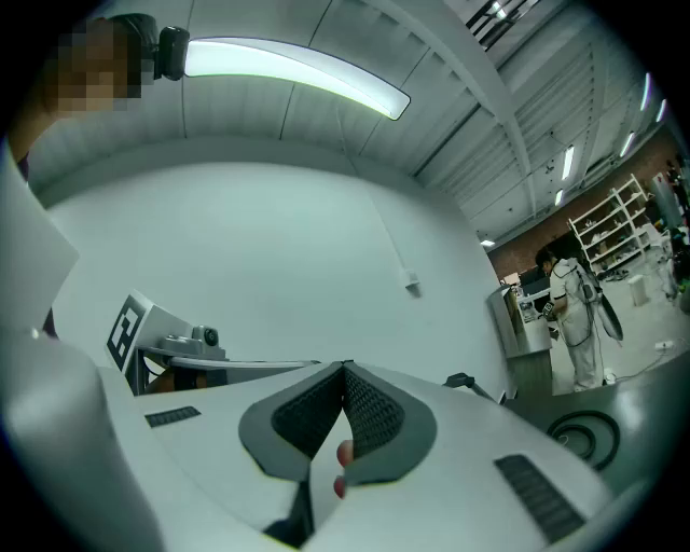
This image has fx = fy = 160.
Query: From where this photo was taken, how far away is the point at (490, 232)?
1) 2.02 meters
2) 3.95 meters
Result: 2)
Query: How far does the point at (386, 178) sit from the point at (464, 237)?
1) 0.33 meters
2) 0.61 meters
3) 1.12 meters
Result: 3)
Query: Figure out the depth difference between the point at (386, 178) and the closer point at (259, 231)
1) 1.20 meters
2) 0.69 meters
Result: 2)
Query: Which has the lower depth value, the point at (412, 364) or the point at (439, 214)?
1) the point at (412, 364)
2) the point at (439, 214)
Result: 1)
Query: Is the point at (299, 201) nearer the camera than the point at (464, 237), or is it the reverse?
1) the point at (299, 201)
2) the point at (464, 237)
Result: 1)
